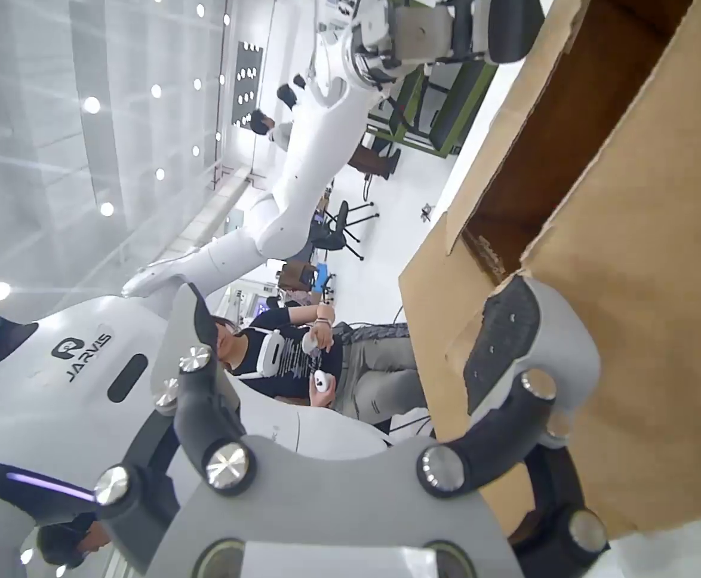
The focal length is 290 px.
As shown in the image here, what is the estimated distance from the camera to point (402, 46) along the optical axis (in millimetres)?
215

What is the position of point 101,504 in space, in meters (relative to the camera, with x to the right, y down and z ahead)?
(-0.056, 0.048, 0.060)

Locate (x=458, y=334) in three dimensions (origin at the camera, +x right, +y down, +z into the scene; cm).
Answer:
(9.7, 4.2, 25.9)

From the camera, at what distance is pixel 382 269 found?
282.0cm

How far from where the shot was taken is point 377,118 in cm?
184.8

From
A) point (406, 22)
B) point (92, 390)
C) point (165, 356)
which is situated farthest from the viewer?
point (92, 390)

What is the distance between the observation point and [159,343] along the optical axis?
1.370 feet

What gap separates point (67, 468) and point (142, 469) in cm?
37.5

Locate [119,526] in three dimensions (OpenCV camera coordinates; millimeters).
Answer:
(-49, 50, 56)

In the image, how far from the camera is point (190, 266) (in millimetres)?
543

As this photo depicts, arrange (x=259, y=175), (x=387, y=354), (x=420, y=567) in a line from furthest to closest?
(x=259, y=175)
(x=387, y=354)
(x=420, y=567)

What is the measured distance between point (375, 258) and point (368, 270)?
0.191 m

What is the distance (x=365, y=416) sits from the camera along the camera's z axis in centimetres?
104.1

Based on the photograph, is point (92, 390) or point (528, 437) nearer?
point (528, 437)

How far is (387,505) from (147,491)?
0.182 ft

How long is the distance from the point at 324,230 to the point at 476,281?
3.425 metres

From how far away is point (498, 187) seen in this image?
1.057 ft

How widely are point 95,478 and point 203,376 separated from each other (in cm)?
38.6

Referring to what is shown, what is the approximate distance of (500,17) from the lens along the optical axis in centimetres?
19.6

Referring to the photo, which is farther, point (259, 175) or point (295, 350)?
point (259, 175)

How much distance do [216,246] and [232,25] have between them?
6566 millimetres

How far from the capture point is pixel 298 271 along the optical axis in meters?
4.765

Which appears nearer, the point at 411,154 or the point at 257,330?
the point at 257,330
